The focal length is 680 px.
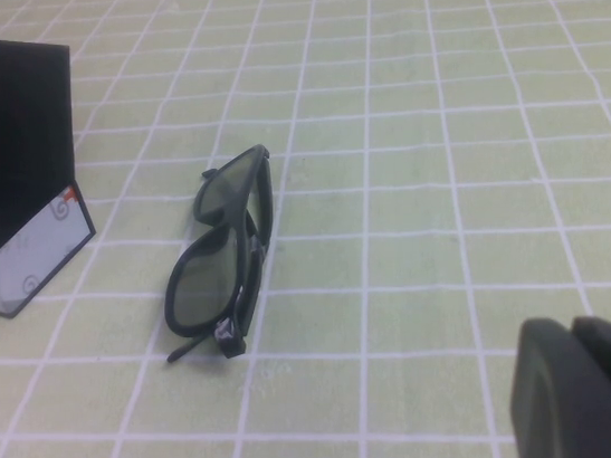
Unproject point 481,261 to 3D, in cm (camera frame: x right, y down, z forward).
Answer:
(9.1, 1.7, 34.8)

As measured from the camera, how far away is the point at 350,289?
0.34 metres

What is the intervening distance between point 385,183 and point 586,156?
12.0 cm

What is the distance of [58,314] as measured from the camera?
0.35 metres

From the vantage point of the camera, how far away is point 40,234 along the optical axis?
354 mm

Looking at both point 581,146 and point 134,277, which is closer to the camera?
point 134,277

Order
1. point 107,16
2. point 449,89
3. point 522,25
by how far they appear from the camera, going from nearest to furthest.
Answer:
point 449,89, point 522,25, point 107,16

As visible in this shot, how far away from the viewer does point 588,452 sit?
7.6cm

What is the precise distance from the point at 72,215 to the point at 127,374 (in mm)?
105

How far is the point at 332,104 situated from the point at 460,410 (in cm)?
27.1

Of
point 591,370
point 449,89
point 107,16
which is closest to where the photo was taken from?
point 591,370

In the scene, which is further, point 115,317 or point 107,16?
point 107,16

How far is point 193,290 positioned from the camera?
342 millimetres

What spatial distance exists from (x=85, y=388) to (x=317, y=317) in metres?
0.11

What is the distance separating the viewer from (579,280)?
0.33 metres

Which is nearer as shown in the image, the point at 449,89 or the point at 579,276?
the point at 579,276

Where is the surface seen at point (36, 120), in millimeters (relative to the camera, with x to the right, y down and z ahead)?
(-140, -57, 358)

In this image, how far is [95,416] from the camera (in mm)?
299

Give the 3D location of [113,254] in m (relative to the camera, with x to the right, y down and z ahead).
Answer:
(-0.108, 0.014, 0.385)

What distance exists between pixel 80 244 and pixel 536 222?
9.93 inches

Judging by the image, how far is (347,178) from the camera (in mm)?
419

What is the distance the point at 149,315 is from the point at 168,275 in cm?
2.9

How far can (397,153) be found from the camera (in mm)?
433
